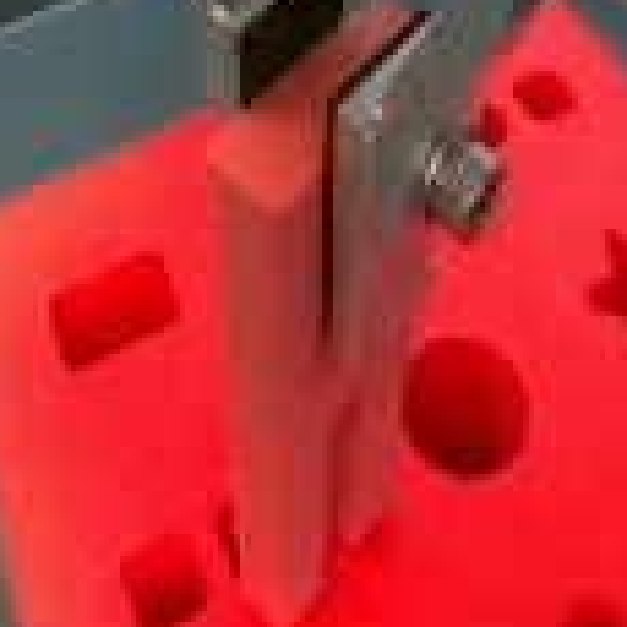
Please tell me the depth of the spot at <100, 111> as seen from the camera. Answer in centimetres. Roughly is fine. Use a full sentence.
Measured from the camera, the spot at <100, 111> is 37 centimetres away.
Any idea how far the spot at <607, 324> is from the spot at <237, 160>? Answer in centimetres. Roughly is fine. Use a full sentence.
A straight line from the spot at <607, 324> to the spot at <237, 160> would be 15 centimetres long.
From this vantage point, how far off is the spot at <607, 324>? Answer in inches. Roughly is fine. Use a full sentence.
Relative to the camera, the spot at <607, 324> sits at a depth of 10 inches.
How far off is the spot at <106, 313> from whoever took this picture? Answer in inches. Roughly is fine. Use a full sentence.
The camera is separated from the spot at <106, 313> by 10 inches.
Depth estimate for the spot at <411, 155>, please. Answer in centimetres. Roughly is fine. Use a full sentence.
The spot at <411, 155> appears at a camera distance of 12 centimetres.
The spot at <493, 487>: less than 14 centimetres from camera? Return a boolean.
false
